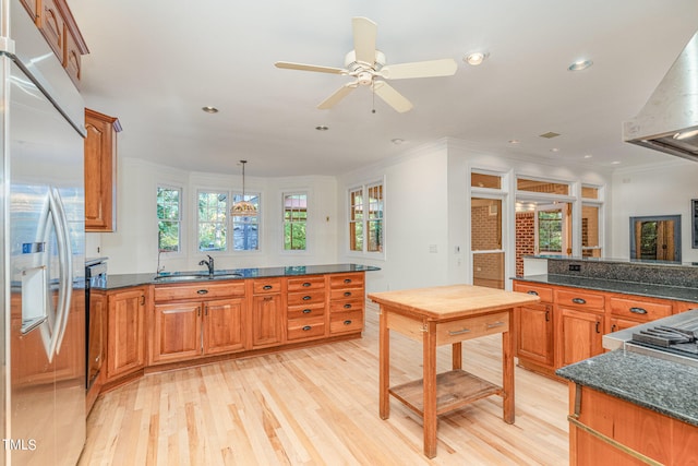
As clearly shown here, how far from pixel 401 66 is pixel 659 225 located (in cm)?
714

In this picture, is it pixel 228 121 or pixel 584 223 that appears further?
pixel 584 223

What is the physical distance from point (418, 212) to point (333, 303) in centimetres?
212

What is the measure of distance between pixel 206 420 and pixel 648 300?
3.31 meters

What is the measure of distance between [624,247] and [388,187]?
505cm

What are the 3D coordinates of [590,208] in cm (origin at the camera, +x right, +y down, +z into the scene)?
(483, -48, 682)

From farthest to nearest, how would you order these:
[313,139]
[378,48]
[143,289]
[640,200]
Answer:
1. [640,200]
2. [313,139]
3. [143,289]
4. [378,48]

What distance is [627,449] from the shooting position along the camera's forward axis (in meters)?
0.99

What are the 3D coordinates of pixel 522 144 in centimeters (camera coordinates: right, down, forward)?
(259, -132, 507)

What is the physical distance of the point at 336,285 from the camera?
4098mm

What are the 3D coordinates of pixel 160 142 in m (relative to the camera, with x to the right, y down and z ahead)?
(-2.70, -1.30, 4.89)

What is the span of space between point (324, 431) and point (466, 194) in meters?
3.73

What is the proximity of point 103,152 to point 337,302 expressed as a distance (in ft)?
9.03

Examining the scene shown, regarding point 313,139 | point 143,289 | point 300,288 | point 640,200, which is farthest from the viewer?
point 640,200

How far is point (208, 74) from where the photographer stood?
2812 millimetres

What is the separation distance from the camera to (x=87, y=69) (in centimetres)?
272

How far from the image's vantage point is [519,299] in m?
2.27

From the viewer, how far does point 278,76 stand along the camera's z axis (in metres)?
2.84

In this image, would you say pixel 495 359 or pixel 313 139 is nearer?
pixel 495 359

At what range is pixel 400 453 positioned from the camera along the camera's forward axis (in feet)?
6.84

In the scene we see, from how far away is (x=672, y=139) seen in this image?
166 centimetres

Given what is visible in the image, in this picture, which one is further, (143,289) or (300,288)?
(300,288)

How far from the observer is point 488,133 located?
14.8 feet
